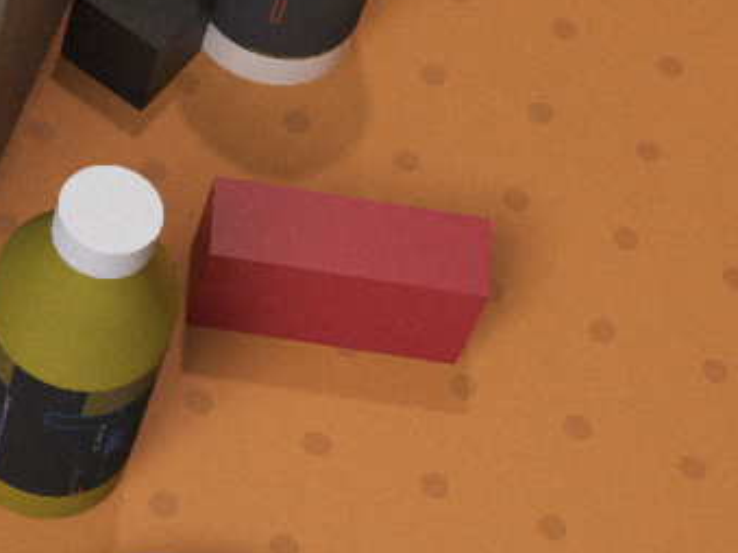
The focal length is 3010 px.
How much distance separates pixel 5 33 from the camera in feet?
2.863

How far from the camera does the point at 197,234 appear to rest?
99.3 cm

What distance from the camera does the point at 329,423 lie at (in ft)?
3.217

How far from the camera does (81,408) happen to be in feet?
2.887

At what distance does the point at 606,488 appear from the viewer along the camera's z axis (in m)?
0.992

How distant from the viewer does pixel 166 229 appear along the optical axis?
3.301ft
